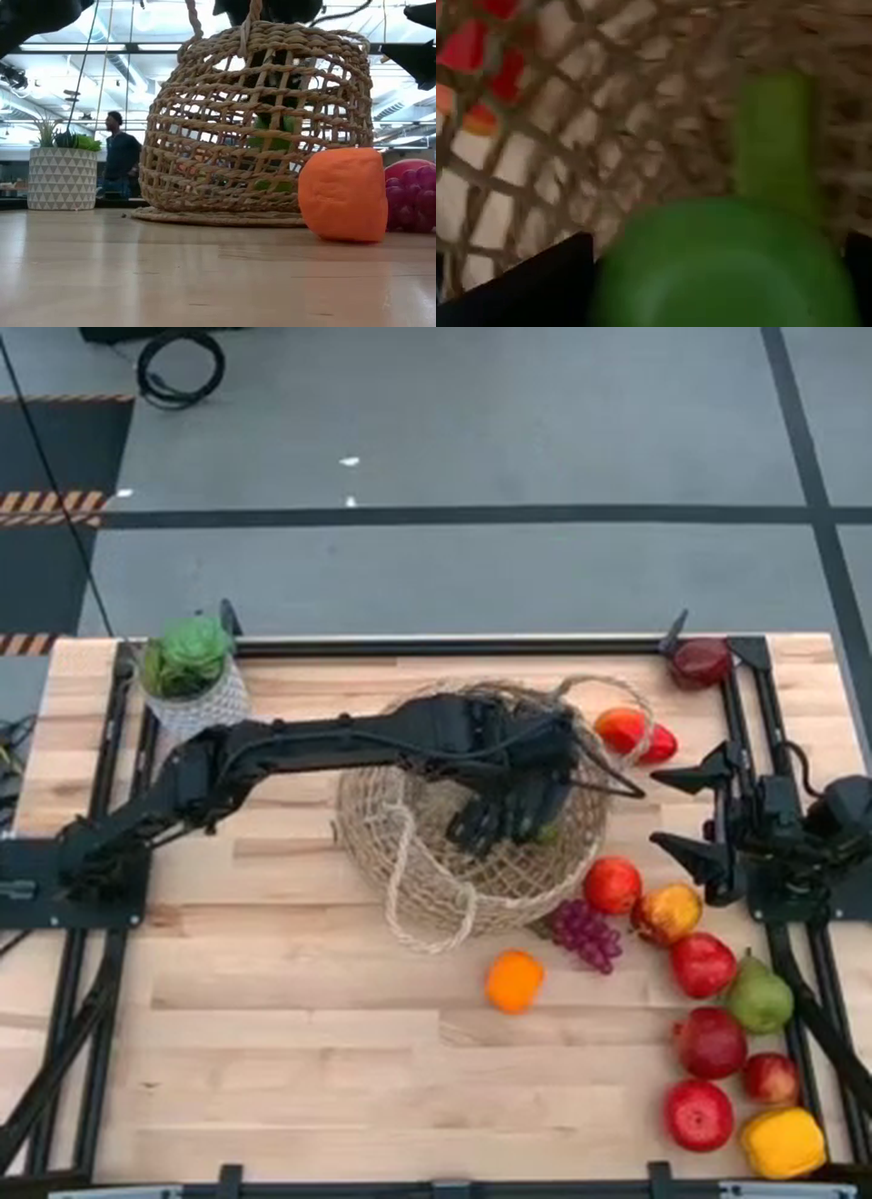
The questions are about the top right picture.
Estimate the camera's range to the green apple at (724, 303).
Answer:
8.1cm
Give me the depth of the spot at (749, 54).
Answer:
20.1cm
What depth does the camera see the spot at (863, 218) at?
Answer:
18.2cm
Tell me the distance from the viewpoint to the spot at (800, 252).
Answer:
8.6cm
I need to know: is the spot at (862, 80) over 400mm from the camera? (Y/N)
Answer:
N
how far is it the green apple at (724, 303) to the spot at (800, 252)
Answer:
2.0cm
